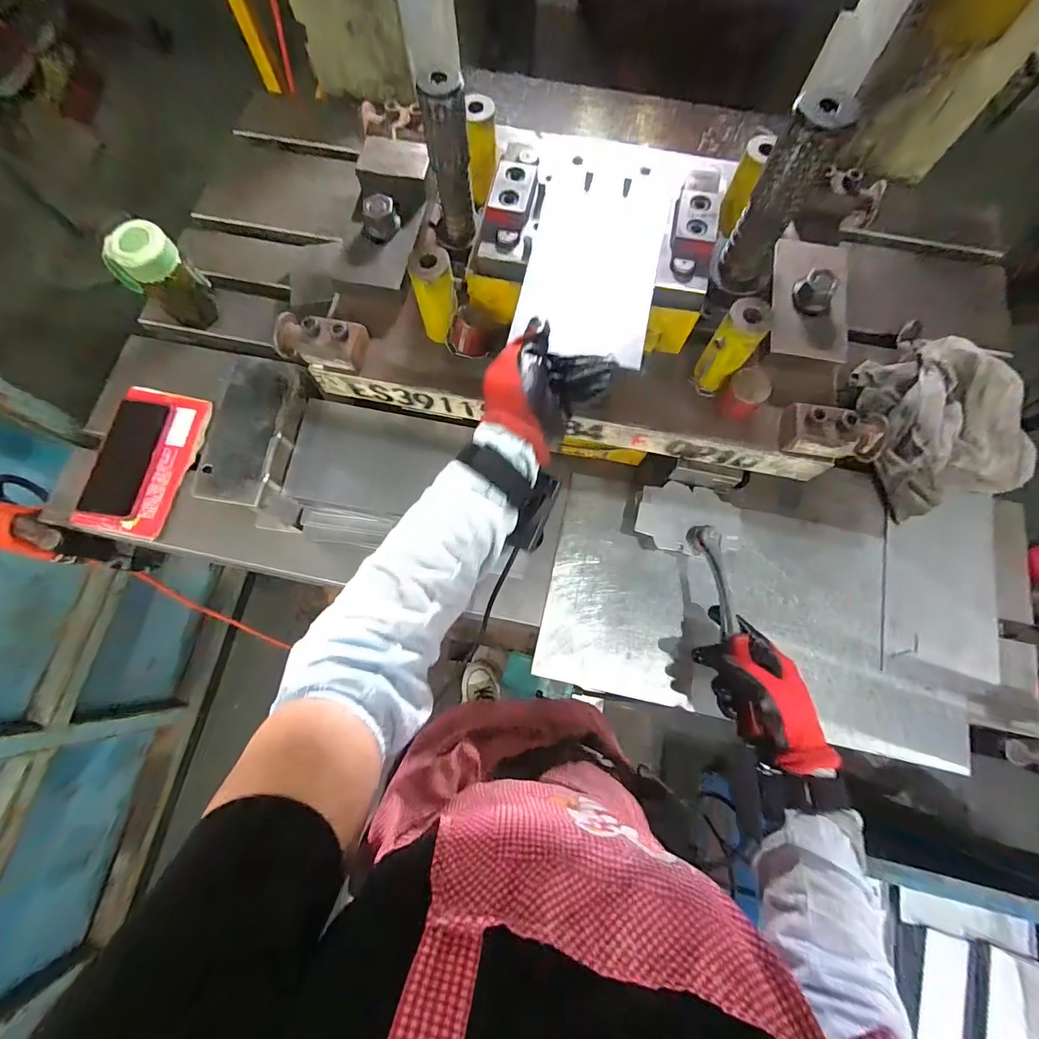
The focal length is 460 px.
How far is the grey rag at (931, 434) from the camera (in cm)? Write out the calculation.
Edges: (915, 322), (962, 492)
Real size ≈ 22.6 cm
Size in the image = √((962 − 915)² + (492 − 322)²) = 176 px
Depth = focal length × real size / size in the image = 460 × 22.6 / 176 = 59.1 cm
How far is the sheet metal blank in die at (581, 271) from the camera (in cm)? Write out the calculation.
Edges: (598, 172), (562, 354)
Real size ≈ 17.8 cm
Size in the image = √((598 − 562)² + (354 − 172)²) = 186 px
Depth = focal length × real size / size in the image = 460 × 17.8 / 186 = 44.0 cm
